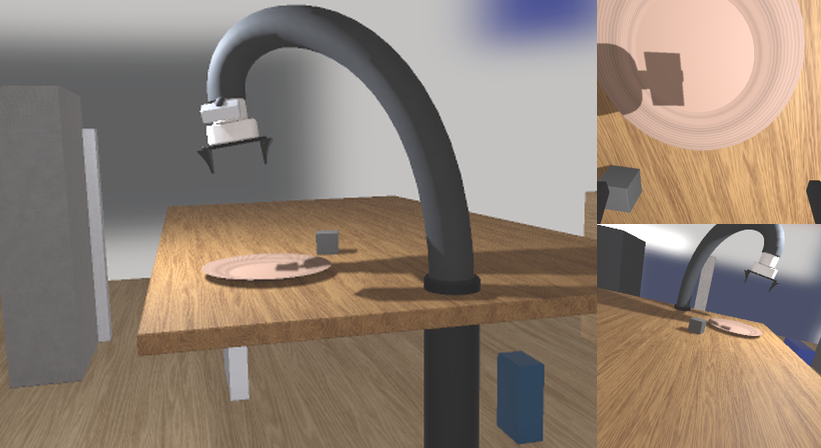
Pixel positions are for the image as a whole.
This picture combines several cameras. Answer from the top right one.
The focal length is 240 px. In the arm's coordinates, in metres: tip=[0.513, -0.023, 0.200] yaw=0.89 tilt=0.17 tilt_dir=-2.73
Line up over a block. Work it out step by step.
Block: pixel (622, 187)
Going straight down, the gripper lands at: (732, 77)
Offset right in the picture ≈ -0.146 m
Offset up in the picture ≈ -0.154 m
Picture right, in the arm's axes = (cos(yaw), sin(yaw)) = (cos(0.89), sin(0.89)) = (0.629, 0.777)
Picture up, in the arm's axes = (-sin(yaw), cos(yaw)) = (-0.777, 0.629)
Move = offset right × picture right + offset up × picture up = -0.146 × (0.629, 0.777) + (-0.154) × (-0.777, 0.629) = (0.028, -0.210) m
New position = tip + move = (0.513, -0.023) + (0.028, -0.210) = (0.541, -0.233) m
Distance to move = √(0.028² + (-0.210)²) = 0.212 m
Lined up before moving (within 0.02 m)? 0.212 ≥ 0.02, so no
